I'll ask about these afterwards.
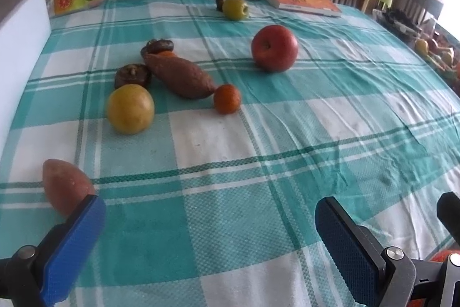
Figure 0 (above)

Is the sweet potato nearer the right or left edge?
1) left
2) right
1) left
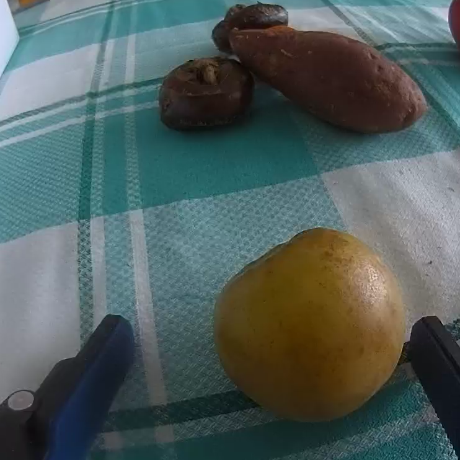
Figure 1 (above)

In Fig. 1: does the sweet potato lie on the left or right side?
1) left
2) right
2) right
